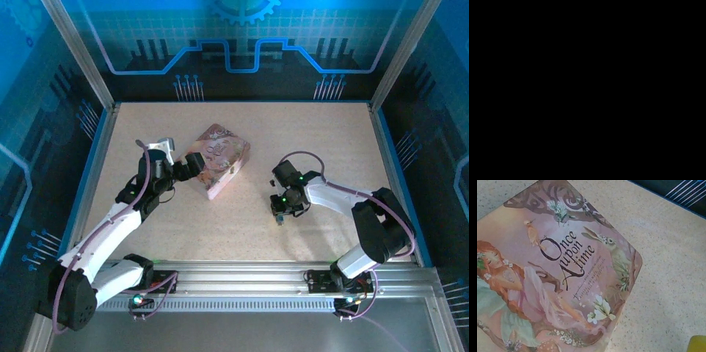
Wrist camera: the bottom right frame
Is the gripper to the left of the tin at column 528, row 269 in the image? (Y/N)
N.
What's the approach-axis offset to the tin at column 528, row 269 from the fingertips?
12.8 cm.
